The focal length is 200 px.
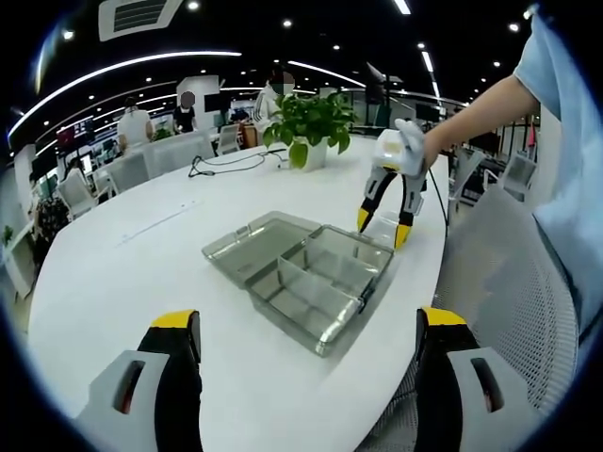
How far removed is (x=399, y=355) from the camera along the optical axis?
0.537ft

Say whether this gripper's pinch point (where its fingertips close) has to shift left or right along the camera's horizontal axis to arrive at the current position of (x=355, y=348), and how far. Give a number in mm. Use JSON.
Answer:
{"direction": "right", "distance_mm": 49}

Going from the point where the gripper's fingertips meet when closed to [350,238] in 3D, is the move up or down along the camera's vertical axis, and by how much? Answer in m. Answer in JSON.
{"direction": "up", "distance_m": 0.039}

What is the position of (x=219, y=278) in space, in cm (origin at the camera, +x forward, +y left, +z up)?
(26.7, 13.0, -7.9)

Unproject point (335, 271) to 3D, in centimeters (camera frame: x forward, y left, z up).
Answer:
(28.1, -4.2, -6.8)

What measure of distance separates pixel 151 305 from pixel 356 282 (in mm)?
303

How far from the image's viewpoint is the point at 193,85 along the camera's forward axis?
142.38 inches

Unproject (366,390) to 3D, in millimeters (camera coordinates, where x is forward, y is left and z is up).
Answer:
(135, -58, -159)

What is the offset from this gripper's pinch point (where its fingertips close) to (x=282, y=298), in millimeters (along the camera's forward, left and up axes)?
(125, 35, -34)

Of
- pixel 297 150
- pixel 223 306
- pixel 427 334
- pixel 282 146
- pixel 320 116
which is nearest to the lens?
pixel 427 334

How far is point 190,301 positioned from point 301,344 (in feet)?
0.525

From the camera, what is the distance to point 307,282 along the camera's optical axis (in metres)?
0.219

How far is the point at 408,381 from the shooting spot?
13.8 cm

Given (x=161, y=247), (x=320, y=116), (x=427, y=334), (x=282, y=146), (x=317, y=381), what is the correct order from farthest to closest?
(x=282, y=146), (x=320, y=116), (x=161, y=247), (x=317, y=381), (x=427, y=334)

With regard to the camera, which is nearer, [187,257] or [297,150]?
[187,257]

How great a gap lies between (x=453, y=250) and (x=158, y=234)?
61.6cm

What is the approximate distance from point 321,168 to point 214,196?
421 millimetres

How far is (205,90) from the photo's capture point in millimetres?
3886

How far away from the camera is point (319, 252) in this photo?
1.008ft

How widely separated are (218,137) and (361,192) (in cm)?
272.5

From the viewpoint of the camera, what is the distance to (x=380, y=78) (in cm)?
162.2

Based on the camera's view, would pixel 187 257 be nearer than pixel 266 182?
Yes

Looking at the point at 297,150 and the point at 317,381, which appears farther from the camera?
the point at 297,150

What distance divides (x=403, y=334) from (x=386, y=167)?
0.715 ft

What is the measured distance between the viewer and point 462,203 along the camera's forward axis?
2.093 metres

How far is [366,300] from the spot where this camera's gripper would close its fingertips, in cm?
9.8

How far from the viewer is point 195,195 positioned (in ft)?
1.798
